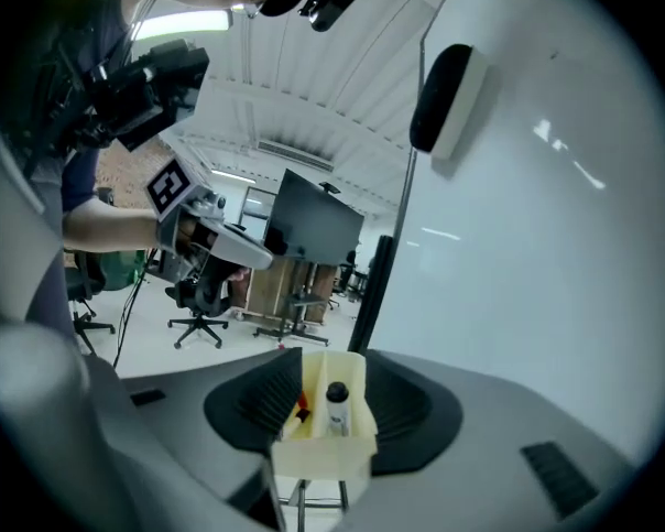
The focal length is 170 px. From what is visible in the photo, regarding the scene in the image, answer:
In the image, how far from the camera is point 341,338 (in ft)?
7.503

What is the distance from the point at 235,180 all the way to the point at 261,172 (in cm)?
88.4

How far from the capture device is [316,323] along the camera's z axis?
2189mm

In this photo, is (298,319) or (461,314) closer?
(461,314)

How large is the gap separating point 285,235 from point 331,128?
1.712 m

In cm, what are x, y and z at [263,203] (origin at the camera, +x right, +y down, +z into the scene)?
(-190.3, -173.0, 425.3)

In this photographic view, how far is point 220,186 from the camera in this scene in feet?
12.566

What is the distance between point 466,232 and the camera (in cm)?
8.9

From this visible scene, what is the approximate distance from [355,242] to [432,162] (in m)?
2.034

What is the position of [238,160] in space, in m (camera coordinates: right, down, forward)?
(-2.183, -2.436, 3.173)

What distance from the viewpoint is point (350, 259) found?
2182 millimetres

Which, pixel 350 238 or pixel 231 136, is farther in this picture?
pixel 231 136

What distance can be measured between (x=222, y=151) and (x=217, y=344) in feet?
12.144

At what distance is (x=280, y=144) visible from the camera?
2.444m

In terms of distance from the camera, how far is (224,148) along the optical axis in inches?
104.50

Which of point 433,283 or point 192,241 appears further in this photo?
point 192,241

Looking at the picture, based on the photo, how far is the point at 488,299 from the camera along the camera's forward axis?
0.213ft
